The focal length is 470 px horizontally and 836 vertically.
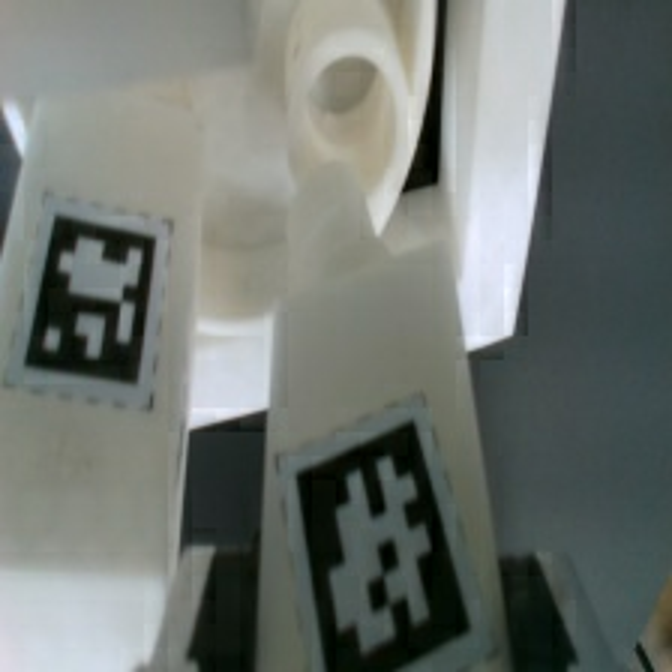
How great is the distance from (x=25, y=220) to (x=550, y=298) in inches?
7.24

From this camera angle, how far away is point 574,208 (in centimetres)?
18.2

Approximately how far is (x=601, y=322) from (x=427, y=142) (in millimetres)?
103

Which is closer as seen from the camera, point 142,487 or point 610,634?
point 142,487

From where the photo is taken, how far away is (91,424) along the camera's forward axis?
0.091m

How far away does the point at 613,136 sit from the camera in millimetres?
171

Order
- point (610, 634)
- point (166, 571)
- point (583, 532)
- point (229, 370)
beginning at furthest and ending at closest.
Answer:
point (610, 634) > point (583, 532) > point (229, 370) > point (166, 571)

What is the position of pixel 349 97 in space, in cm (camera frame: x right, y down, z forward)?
(0.3, -4.0, 14.4)

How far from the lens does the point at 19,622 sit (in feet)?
0.284

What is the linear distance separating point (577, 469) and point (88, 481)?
0.792 feet

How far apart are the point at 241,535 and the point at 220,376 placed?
102 mm

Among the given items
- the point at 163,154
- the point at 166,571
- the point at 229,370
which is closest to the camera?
the point at 166,571

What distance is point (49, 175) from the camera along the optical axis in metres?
0.104

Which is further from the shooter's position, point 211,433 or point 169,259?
point 211,433

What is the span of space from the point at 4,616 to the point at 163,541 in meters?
0.029

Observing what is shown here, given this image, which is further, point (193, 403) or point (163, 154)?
point (193, 403)

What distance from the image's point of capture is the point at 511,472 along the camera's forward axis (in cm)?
24.7

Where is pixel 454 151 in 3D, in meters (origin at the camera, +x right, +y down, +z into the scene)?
(0.036, -0.032, 0.151)

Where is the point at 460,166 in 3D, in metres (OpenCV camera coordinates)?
(0.037, -0.028, 0.145)

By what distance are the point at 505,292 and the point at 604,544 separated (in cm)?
19.1

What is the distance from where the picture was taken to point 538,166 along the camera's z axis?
0.135m

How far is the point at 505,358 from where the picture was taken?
0.694 ft

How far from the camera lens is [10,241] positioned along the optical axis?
0.097 meters
